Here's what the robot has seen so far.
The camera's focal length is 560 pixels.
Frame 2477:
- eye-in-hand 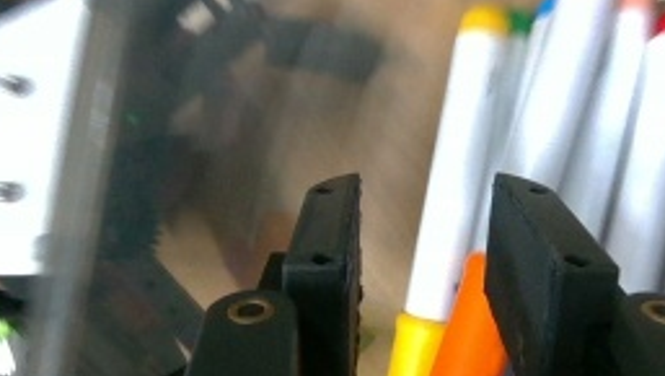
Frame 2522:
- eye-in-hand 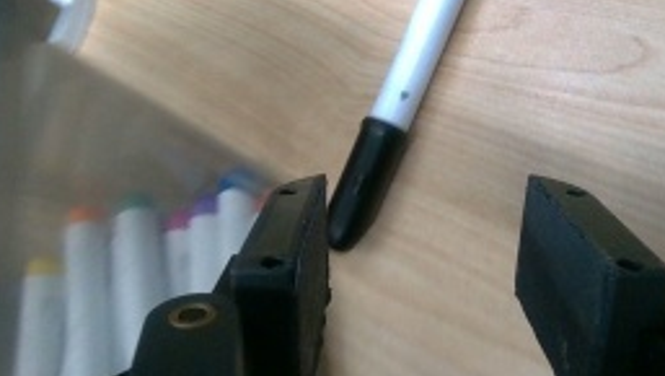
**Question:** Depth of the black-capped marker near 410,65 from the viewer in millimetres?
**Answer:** about 190mm

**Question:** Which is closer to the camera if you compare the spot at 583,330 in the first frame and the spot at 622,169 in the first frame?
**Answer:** the spot at 583,330 in the first frame

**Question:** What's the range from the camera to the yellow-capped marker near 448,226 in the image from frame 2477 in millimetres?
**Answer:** about 154mm

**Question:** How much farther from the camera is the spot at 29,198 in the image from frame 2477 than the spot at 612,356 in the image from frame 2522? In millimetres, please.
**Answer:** 50mm

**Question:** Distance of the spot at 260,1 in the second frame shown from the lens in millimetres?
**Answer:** about 257mm

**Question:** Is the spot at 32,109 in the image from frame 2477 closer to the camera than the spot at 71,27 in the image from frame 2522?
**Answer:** yes

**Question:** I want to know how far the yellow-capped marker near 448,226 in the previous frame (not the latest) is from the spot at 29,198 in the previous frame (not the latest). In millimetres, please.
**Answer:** about 101mm

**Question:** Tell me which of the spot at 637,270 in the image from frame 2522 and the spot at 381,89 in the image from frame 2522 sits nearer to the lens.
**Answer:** the spot at 637,270 in the image from frame 2522

